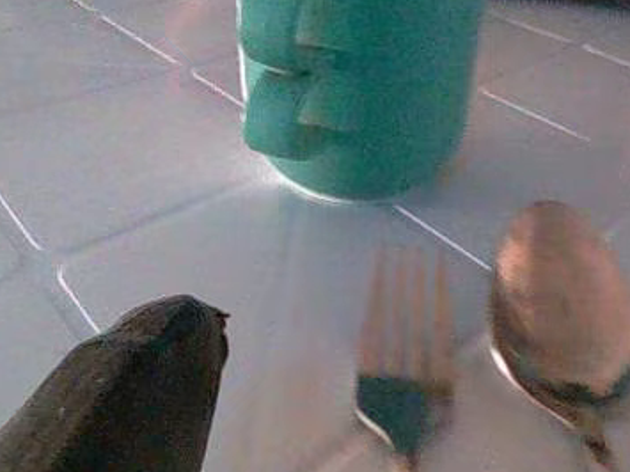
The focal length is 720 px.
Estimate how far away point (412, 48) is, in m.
0.21
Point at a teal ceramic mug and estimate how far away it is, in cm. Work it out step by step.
Position in the image: (361, 27)
Edges: (236, 21), (476, 48)
Size in the image = sqrt((476 - 236)**2 + (48 - 21)**2) = 242 px
True size ~ 7.3 cm
Depth = focal length * true size / size in the image = 720 * 7.3 / 242 = 21.7 cm
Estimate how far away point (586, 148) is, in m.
0.30
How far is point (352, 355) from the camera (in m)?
0.18
